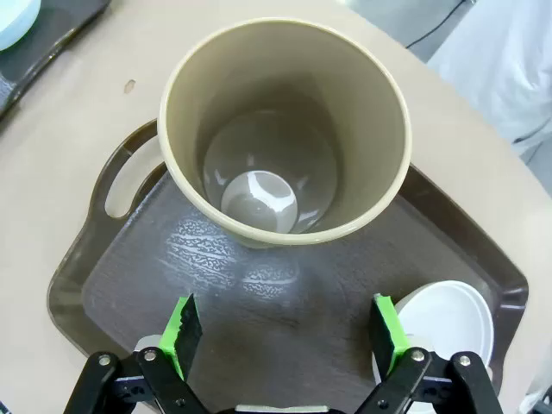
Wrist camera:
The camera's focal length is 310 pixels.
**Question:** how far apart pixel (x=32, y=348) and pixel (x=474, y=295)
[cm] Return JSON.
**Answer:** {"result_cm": 39.7}

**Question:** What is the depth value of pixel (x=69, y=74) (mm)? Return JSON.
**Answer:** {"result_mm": 259}

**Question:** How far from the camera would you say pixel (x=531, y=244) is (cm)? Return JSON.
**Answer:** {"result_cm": 29.4}

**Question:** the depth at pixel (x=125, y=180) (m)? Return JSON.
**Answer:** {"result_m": 0.249}

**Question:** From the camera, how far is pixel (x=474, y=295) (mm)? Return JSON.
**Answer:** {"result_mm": 213}

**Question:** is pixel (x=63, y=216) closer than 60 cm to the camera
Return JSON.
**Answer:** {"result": true}

